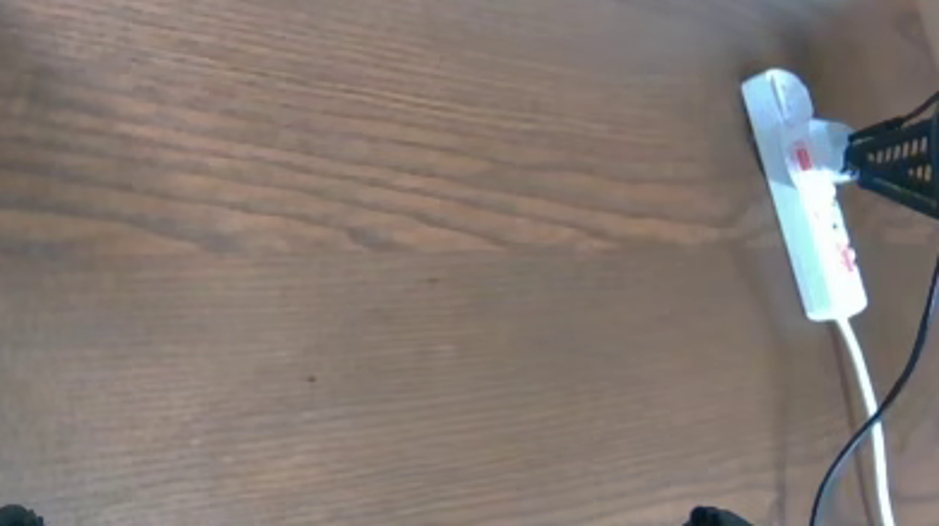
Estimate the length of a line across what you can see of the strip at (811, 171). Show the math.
Actual size ≈ 20.4 cm
Opposite edges: (783, 71), (853, 316)
Apparent size = √((853 - 783)² + (316 - 71)²) = 255 px
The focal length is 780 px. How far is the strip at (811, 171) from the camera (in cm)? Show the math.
Distance = focal length × actual size / apparent size = 780 × 20.4 / 255 = 62.4 cm
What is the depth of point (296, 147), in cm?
39.4
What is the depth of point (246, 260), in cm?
36.2
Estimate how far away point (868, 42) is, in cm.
82.3
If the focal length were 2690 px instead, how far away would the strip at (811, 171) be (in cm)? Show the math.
Distance = focal length × actual size / apparent size = 2690 × 20.4 / 255 = 215.2 cm
